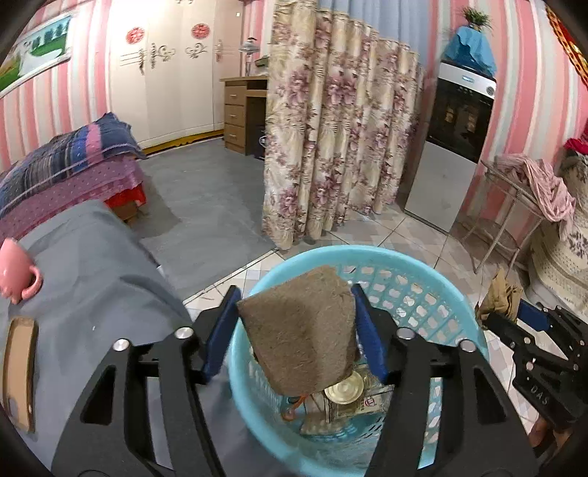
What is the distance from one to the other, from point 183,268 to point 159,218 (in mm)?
458

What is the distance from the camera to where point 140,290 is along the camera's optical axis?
0.20 meters

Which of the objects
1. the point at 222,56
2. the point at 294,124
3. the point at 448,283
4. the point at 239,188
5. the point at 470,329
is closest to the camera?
the point at 470,329

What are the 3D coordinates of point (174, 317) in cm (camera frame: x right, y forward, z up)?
(-13.0, 21.0, -9.1)

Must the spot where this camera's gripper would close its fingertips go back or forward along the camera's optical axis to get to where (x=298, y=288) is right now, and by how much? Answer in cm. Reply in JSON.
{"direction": "back", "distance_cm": 2.9}

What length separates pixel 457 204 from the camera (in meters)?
1.09

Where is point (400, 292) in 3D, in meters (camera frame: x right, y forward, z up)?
(0.139, 0.265, -0.077)

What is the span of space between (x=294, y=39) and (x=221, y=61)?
7.481ft

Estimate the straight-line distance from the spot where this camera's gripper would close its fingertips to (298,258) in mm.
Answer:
110

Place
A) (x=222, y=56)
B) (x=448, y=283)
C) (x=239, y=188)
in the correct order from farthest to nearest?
1. (x=222, y=56)
2. (x=239, y=188)
3. (x=448, y=283)

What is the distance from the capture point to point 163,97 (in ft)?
5.85

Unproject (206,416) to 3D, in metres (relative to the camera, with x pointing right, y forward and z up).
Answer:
(-0.063, 0.115, -0.133)

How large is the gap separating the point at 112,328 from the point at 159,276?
0.450ft

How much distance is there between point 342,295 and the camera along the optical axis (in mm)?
100

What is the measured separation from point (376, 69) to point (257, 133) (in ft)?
4.27

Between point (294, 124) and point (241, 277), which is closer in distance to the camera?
point (294, 124)

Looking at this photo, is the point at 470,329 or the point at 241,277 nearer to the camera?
the point at 470,329

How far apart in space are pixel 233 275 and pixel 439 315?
2.550 ft

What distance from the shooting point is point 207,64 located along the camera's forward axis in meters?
1.91

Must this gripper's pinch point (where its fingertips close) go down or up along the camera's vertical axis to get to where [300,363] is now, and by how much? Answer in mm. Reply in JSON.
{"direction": "down", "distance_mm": 25}

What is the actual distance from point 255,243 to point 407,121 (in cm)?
97.7

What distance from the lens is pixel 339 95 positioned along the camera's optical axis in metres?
0.64

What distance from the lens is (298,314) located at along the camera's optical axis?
9.6 cm

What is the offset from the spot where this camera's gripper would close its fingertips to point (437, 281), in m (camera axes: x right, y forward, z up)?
(0.168, 0.092, -0.021)

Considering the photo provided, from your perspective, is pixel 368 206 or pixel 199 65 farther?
pixel 199 65

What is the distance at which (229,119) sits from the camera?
1.93 meters

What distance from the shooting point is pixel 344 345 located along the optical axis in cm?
9.3
